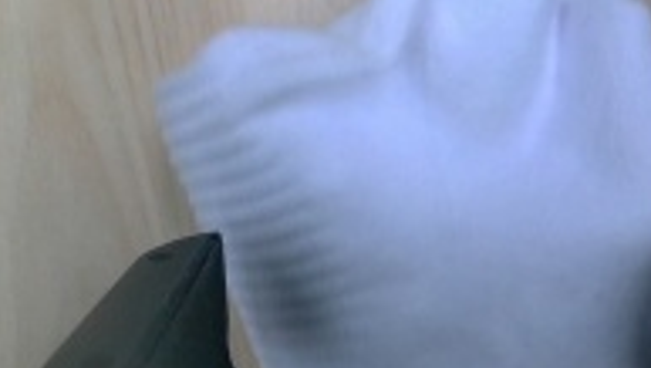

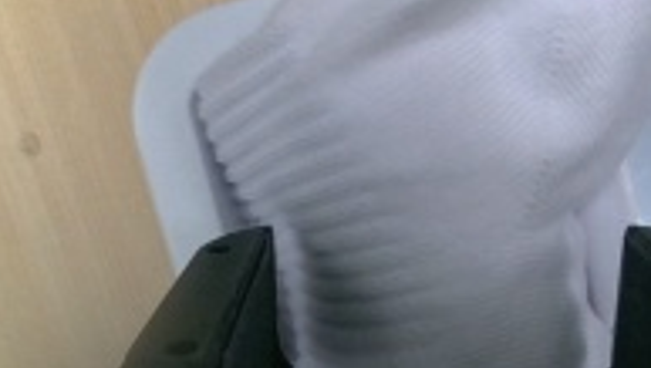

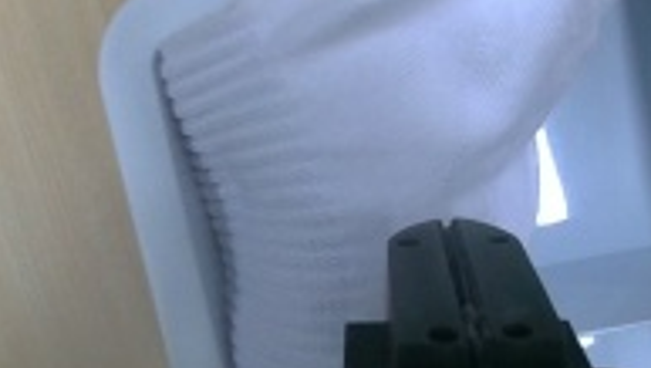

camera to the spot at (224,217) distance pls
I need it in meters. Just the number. 0.120
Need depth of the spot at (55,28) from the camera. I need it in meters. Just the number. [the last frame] 0.206
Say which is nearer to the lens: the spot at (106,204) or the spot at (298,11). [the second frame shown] spot at (298,11)
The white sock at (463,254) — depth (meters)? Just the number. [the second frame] 0.087
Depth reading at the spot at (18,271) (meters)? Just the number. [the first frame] 0.140
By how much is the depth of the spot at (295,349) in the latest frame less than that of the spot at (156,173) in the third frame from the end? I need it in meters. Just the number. 0.027
